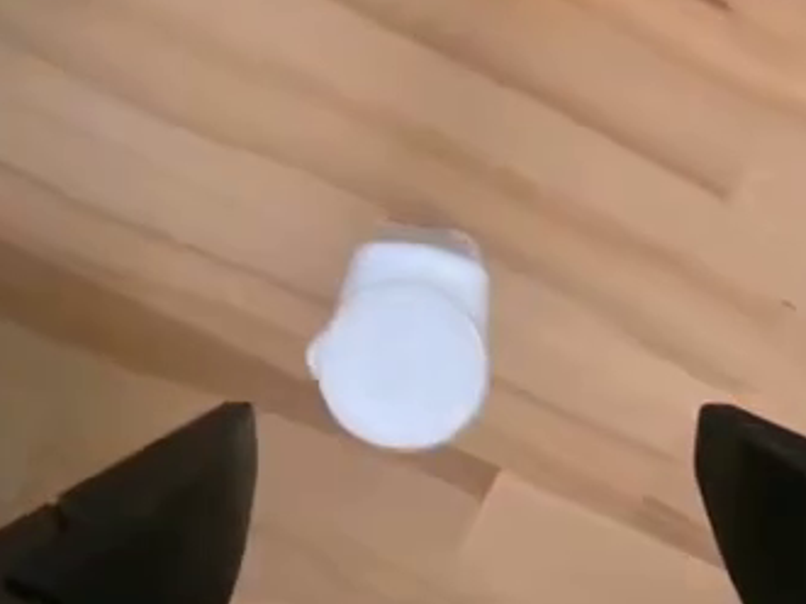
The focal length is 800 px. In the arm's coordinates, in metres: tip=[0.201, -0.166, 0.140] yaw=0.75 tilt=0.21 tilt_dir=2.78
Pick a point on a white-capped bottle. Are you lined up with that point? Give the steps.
White-capped bottle: at (405, 344)
Going straight down, the gripper lands at: (482, 331)
Offset right in the picture: about -0.017 m
Offset up in the picture: about -0.003 m
Picture right, in the arm's axes = (cos(yaw), sin(yaw)) = (cos(0.75), sin(0.75)) = (0.732, 0.682)
Picture up, in the arm's axes = (-sin(yaw), cos(yaw)) = (-0.682, 0.732)
Move = offset right * picture right + offset up * picture up = -0.017 * (0.732, 0.682) + (-0.003) * (-0.682, 0.732) = (-0.010, -0.014) m
Goal = tip + move = (0.201, -0.166) + (-0.010, -0.014) = (0.191, -0.180) m
Distance to move = sqrt((-0.010)^2 + (-0.014)^2) = 0.017 m
Lined up (within 0.02 m)? 0.017 < 0.02, so yes
